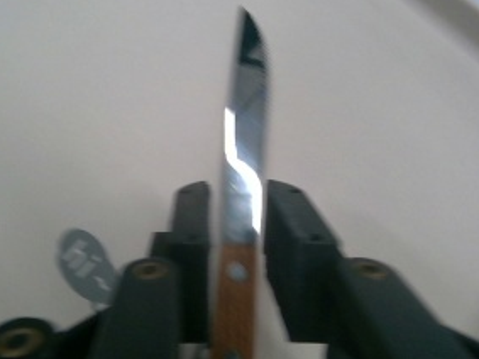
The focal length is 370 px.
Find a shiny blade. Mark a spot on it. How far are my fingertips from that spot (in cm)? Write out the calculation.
Where the fingertips would meet: at (231, 212), depth ~ 11.2 cm
Shiny blade: at (244, 117), depth ~ 15.2 cm
Ahead = object depth - fingertip depth = 15.2 - 11.2 = 4.0 cm
Right of the fingertips ~ 0.9 cm
Down from the fingertips ~ -3.7 cm
Straight-line distance = sqrt(ahead**2 + right**2 + down**2) = sqrt(4.0**2 + 0.9**2 + (-3.7)**2) = 5.5 cm
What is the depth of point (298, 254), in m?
0.07
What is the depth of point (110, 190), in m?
0.15
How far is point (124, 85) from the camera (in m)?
0.16
